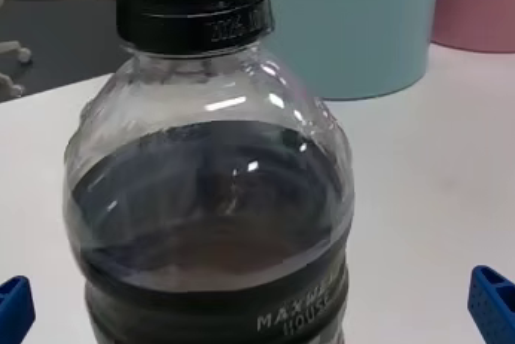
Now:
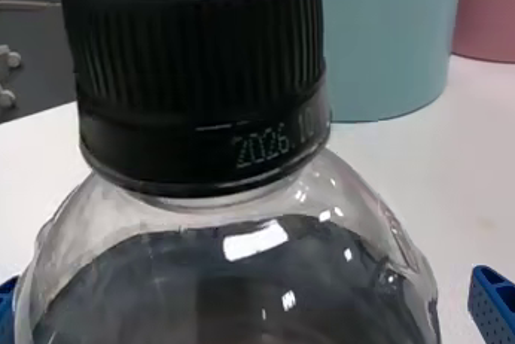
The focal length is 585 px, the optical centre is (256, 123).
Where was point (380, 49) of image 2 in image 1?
[364, 34]
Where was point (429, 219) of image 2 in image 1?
[401, 179]
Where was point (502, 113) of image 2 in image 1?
[475, 95]
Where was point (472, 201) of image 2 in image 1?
[440, 166]
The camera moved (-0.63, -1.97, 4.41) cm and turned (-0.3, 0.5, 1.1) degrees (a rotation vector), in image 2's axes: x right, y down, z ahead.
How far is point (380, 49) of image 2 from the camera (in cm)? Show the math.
Same point in image 1: (364, 34)
Lens distortion: small
Without the rotation = (364, 34) rotated by (0.3, -0.5, -1.1) degrees = (357, 29)
Parallax in x = 357 - 380 = -23 px
Pixels from centre = 357 - 256 = 101 px
Depth = (focal length * move right - pixels from centre * move ahead) / parallax = (585 * (-0.63) - 101 * 4.41) / (-23) = (-368.55 - 445.41) / (-23) = -813.96 / (-23) = 35.4 cm
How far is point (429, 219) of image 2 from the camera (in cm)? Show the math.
Same point in image 1: (401, 179)
Lens distortion: small
Without the rotation = (401, 179) rotated by (0.3, -0.5, -1.1) degrees = (397, 173)
Parallax in y = 173 - 219 = -46 px
Pixels from centre = 173 - 123 = 50 px
Depth = (focal length * move down - pixels from centre * move ahead) / parallax = (585 * (-1.97) - 50 * 4.41) / (-46) = (-1152.45 - 220.5) / (-46) = -1372.95 / (-46) = 29.8 cm
